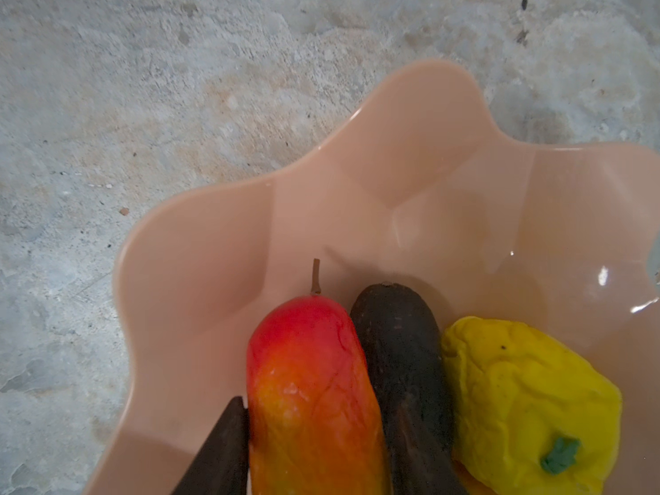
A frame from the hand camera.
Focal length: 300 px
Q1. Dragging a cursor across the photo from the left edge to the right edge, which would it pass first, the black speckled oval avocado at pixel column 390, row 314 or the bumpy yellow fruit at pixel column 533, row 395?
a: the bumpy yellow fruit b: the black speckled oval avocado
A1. b

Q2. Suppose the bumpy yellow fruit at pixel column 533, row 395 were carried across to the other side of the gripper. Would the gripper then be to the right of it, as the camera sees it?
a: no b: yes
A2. b

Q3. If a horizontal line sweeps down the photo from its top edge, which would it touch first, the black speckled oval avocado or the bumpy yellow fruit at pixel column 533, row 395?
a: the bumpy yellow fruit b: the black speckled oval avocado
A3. b

